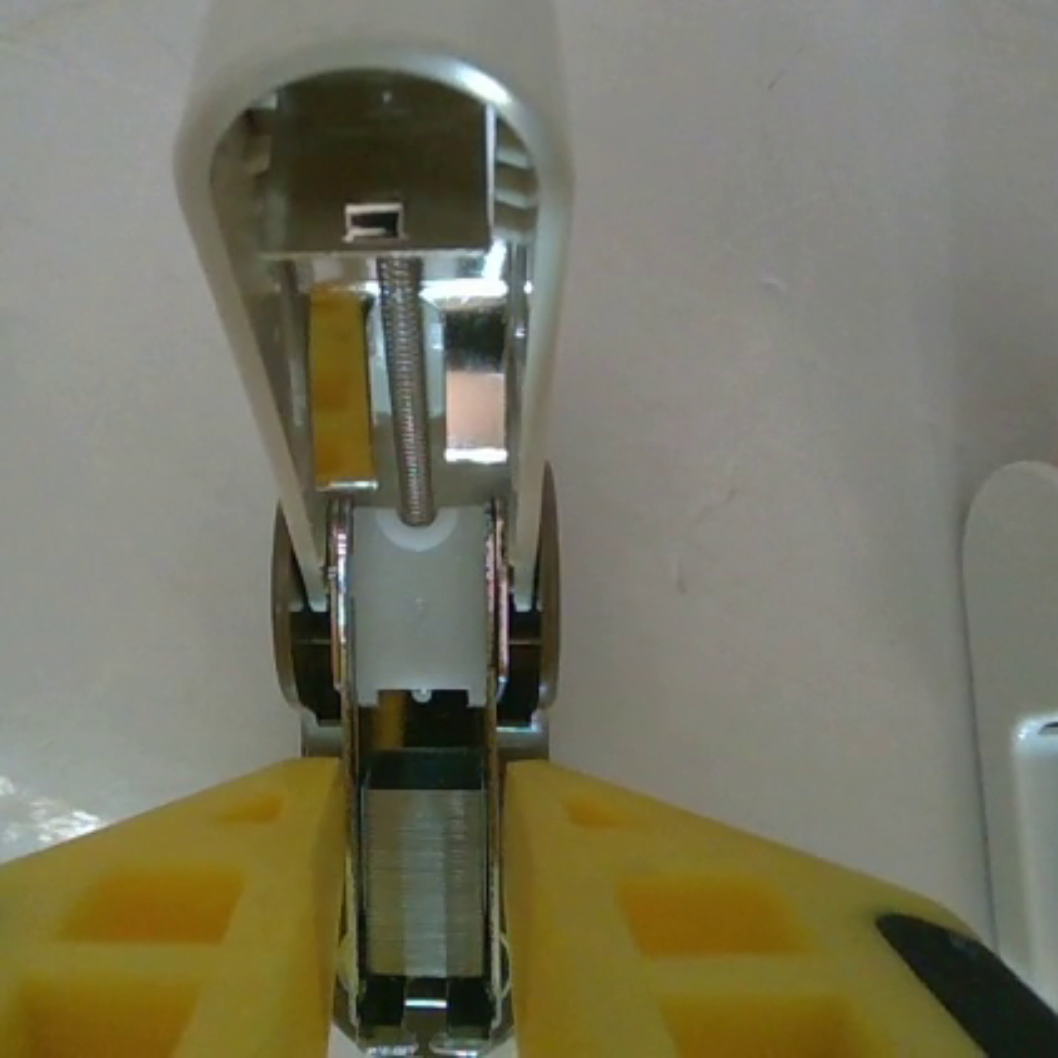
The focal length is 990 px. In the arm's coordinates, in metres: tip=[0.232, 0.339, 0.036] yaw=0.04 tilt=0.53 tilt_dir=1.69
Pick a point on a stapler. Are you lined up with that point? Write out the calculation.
Stapler: pixel (392, 131)
Where the gripper would land: (426, 803)
Error right in the picture ≈ -0.001 m
Error up in the picture ≈ 0.050 m
Picture right, in the arm's axes = (cos(yaw), sin(yaw)) = (cos(0.04), sin(0.04)) = (0.999, 0.040)
Picture up, in the arm's axes = (-sin(yaw), cos(yaw)) = (-0.040, 0.999)
Move = error right · picture right + error up · picture up = -0.001 · (0.999, 0.040) + 0.050 · (-0.040, 0.999) = (-0.003, 0.050) m
New position = tip + move = (0.232, 0.339) + (-0.003, 0.050) = (0.229, 0.389) m
Distance to move = √((-0.003)² + 0.050²) = 0.050 m
Lined up (within 0.02 m)? 0.050 ≥ 0.02, so no
